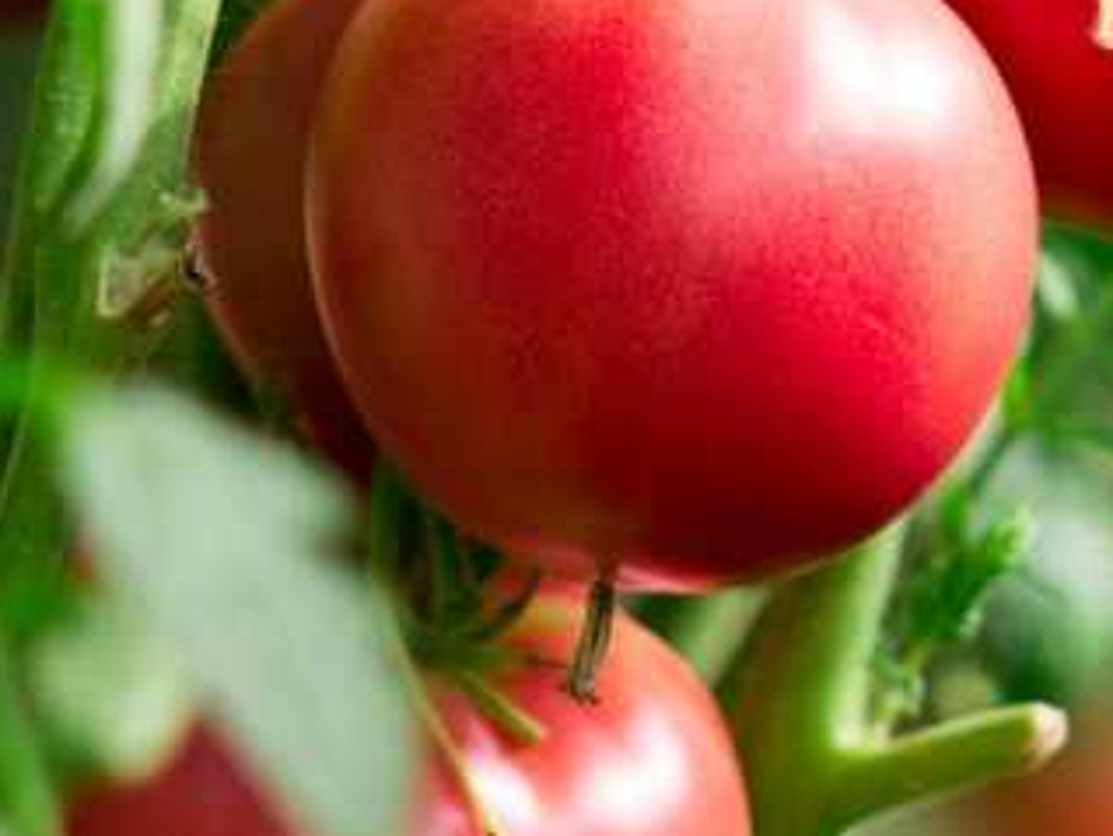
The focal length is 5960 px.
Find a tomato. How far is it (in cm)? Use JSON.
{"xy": [663, 239], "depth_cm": 61.3}
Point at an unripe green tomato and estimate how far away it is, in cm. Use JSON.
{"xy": [1062, 585], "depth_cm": 79.0}
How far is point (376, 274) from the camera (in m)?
0.619
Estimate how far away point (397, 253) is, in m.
0.617
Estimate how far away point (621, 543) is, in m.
0.625
